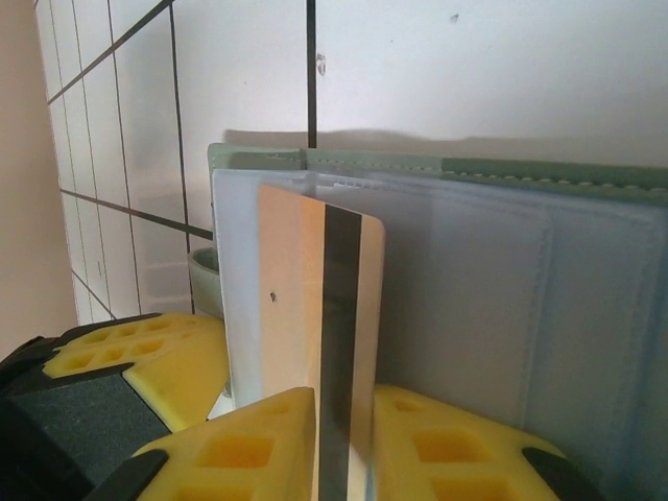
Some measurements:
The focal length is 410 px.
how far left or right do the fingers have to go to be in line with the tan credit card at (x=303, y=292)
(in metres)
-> Left 0.009 meters.
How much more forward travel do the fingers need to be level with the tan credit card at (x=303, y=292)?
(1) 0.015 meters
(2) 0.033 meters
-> 1
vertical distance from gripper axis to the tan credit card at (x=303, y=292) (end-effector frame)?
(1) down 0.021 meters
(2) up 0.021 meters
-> 2
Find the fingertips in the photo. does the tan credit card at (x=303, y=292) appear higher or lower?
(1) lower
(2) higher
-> 2
